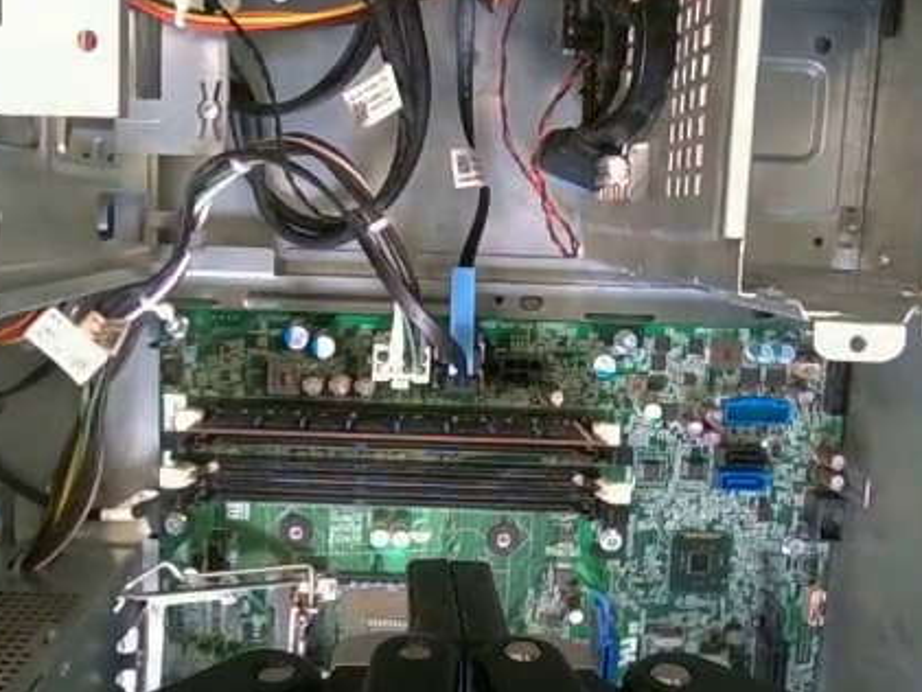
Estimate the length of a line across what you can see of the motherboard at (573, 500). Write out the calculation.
Physical size ~ 23.4 cm
Opposite edges: (177, 483), (844, 512)
Size in the image = sqrt((844 - 177)**2 + (512 - 483)**2) = 668 px
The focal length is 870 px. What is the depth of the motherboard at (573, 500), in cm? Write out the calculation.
Distance from the camera = focal length * physical size / size in the image = 870 * 23.4 / 668 = 30.5 cm
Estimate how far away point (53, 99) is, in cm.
15.2
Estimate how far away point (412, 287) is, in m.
0.25
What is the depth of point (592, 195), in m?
0.30
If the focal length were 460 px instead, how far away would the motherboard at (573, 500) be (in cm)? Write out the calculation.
Distance from the camera = focal length * physical size / size in the image = 460 * 23.4 / 668 = 16.1 cm
